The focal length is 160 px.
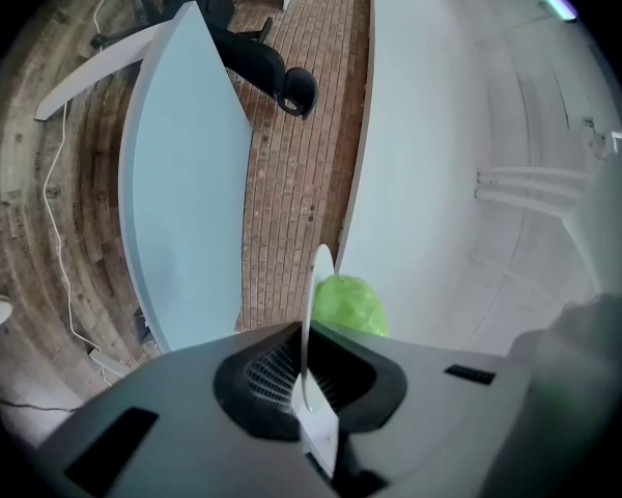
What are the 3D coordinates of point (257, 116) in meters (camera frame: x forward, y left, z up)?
(0.713, 0.303, 0.770)

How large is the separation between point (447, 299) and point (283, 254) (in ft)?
6.059

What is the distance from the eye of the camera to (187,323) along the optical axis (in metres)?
0.320

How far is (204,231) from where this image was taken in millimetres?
420

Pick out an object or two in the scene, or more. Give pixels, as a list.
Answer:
- plate (322, 264)
- cabbage (350, 302)

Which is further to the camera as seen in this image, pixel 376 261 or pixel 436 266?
pixel 436 266

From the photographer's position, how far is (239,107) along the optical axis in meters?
0.470

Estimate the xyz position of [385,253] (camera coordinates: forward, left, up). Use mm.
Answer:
(1033, -516, -33)

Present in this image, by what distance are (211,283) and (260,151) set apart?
755 millimetres

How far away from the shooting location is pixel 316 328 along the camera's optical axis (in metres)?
0.095

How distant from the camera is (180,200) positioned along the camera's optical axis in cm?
27.2

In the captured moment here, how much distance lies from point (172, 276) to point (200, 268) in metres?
0.148

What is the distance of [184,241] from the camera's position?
12.10 inches

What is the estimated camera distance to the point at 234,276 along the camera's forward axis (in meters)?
0.841

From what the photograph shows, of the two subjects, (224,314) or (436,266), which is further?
(436,266)

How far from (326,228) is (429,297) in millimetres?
1279

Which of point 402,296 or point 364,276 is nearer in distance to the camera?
point 364,276

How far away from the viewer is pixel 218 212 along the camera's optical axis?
20.06 inches
